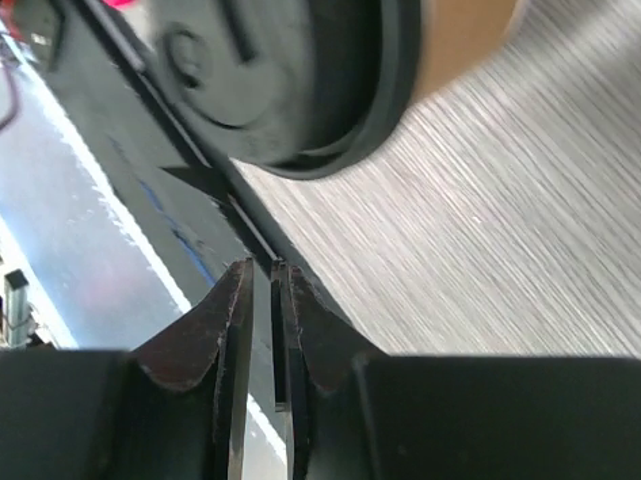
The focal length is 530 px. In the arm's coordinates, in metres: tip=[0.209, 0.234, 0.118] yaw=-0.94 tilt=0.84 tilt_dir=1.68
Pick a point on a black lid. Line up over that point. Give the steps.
Black lid: pixel (278, 38)
Going straight down, the gripper lands at: (450, 167)
Error right in the picture ≈ 0.008 m (measured in the arm's xy plane; from this camera angle, the point appears left of the landing spot)
Error up in the picture ≈ 0.066 m
Picture right, in the arm's axes = (cos(yaw), sin(yaw)) = (cos(-0.94), sin(-0.94)) = (0.590, -0.808)
Picture up, in the arm's axes = (-sin(yaw), cos(yaw)) = (0.808, 0.590)
Move = error right × picture right + error up × picture up = 0.008 × (0.590, -0.808) + 0.066 × (0.808, 0.590) = (0.058, 0.032) m
New position = tip + move = (0.209, 0.234) + (0.058, 0.032) = (0.267, 0.266) m
Length of the move = √(0.058² + 0.032²) = 0.066 m
Lined up already (within 0.02 m)? 0.066 ≥ 0.02, so no
